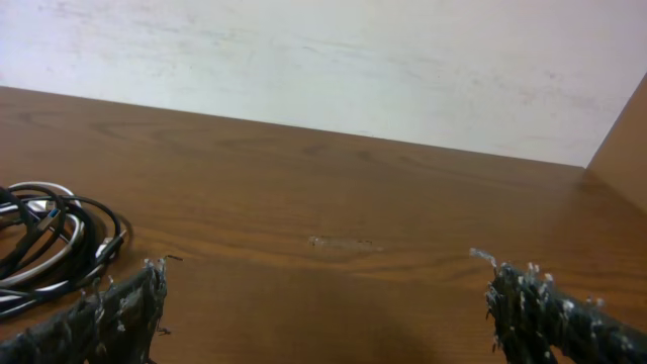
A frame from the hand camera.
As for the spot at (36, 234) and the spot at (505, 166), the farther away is the spot at (505, 166).
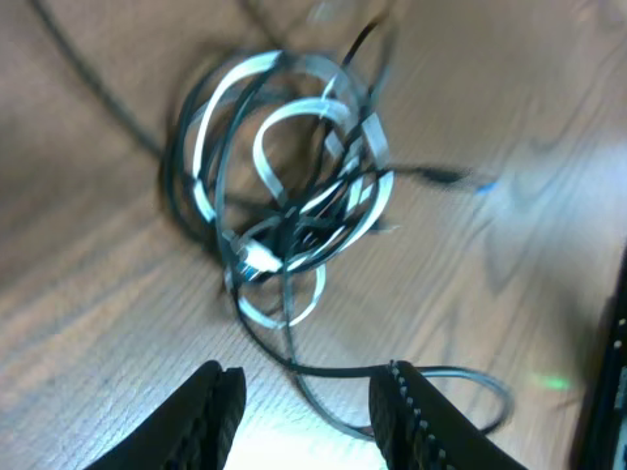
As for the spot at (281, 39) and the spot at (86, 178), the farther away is the spot at (281, 39).
